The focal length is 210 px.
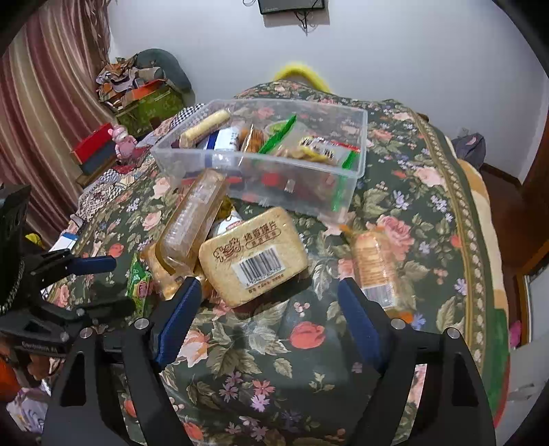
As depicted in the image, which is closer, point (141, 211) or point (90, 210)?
point (141, 211)

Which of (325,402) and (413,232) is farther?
(413,232)

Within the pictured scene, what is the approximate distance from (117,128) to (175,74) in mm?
800

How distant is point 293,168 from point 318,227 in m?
0.069

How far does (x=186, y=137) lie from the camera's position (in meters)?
0.238

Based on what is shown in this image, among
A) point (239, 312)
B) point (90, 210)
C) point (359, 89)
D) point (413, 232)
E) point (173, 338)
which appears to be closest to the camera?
point (173, 338)

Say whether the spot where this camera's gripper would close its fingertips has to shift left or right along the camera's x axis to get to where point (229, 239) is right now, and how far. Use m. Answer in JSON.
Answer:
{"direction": "left", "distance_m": 0.029}

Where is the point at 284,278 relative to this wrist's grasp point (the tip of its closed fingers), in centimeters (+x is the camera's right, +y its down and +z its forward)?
(1.1, 0.2, 2.8)

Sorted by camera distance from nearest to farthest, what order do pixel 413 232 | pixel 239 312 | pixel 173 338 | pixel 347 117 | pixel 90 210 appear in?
pixel 173 338 → pixel 239 312 → pixel 413 232 → pixel 347 117 → pixel 90 210

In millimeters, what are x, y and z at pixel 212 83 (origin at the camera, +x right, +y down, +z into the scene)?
(-436, -1122, 1333)

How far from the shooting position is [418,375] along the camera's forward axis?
108 millimetres

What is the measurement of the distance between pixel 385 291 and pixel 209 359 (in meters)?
0.148

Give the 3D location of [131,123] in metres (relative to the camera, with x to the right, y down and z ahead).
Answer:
(-1.083, -0.825, 1.276)

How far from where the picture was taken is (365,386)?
0.115 metres

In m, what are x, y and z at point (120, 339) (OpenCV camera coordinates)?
(-0.060, 0.046, 0.062)

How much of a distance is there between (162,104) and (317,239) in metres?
1.693

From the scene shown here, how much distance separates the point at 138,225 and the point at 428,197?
403mm

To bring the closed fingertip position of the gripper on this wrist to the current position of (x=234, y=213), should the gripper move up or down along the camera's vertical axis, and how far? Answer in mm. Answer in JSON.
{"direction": "up", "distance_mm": 50}

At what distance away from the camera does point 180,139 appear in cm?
23.9

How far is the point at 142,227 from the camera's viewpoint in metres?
0.260

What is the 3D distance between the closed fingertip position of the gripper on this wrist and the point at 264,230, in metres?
0.044

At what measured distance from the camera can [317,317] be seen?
163 millimetres

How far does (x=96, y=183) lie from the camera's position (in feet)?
2.420

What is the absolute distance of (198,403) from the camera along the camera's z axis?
11.0 cm

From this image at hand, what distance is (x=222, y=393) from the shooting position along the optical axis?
0.372 feet

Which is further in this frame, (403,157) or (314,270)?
(403,157)

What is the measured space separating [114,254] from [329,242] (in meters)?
0.274
